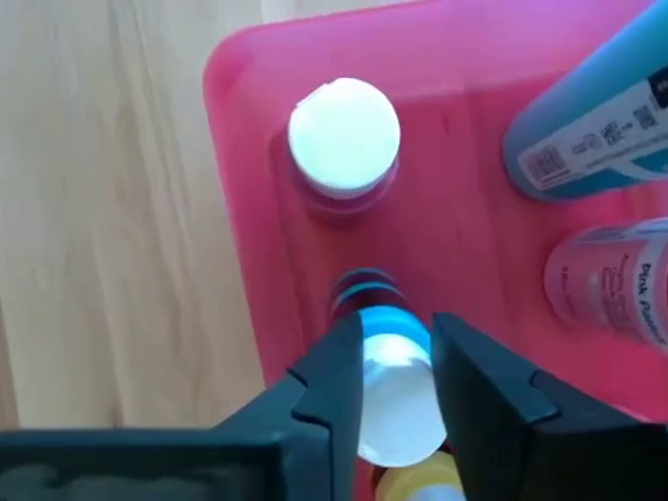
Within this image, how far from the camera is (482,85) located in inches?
8.18

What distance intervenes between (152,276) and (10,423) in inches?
3.49

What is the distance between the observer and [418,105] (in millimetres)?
208

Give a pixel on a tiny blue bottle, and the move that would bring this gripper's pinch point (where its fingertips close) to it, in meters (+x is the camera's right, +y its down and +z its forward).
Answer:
(386, 390), offset (-0.005, 0.013, -0.007)

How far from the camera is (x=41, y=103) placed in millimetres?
208

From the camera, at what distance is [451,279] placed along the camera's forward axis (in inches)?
8.15

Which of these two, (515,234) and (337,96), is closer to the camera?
(337,96)

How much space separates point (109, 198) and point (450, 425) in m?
0.182

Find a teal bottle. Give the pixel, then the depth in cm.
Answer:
(660, 113), 10.6 cm

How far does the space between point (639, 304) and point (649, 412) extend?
0.330 ft

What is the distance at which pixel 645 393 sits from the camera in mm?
204

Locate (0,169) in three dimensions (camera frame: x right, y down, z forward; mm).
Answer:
(-148, -36, 208)

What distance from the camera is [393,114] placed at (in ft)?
0.351

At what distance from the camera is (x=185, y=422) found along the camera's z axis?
0.673 ft

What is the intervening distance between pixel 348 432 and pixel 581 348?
17.7 centimetres

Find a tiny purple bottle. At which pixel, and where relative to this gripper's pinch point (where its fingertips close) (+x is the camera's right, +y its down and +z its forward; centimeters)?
(344, 139), offset (-1.5, -4.5, -0.2)

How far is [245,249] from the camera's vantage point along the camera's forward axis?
0.207m

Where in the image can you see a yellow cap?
(420, 483)

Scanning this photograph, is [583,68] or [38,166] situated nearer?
[583,68]

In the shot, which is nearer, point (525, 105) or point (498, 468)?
point (498, 468)

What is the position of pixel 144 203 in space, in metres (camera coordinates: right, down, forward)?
(-0.085, -0.021, 0.207)
